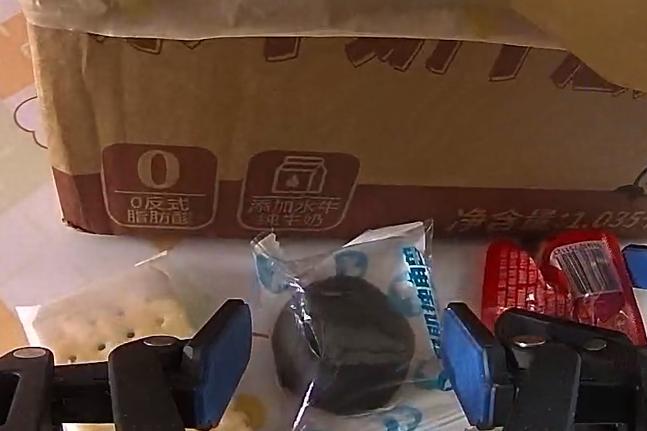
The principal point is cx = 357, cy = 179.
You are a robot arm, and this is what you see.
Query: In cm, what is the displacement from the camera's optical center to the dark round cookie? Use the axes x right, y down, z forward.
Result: 0.1, 5.1, 17.4
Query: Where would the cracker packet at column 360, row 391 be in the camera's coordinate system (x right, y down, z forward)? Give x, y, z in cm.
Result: 0.6, 6.5, 17.0
